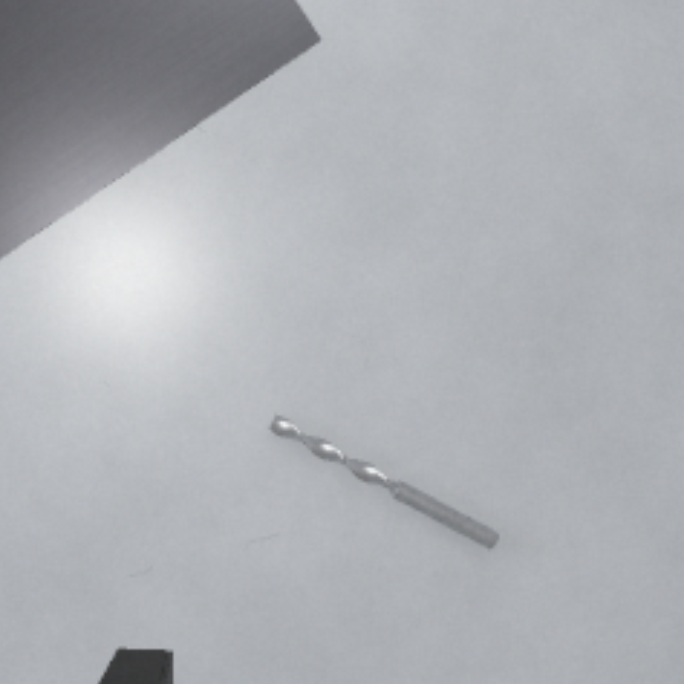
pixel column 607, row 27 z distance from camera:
30.7 centimetres
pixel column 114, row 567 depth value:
30.1 centimetres
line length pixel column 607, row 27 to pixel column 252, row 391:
15.7 centimetres
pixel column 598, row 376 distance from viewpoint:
30.8 centimetres
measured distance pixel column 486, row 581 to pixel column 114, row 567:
11.9 centimetres
